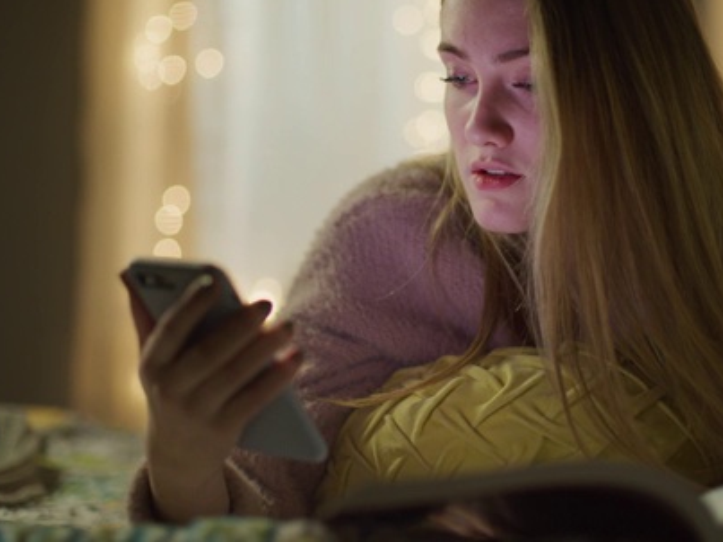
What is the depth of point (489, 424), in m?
0.990
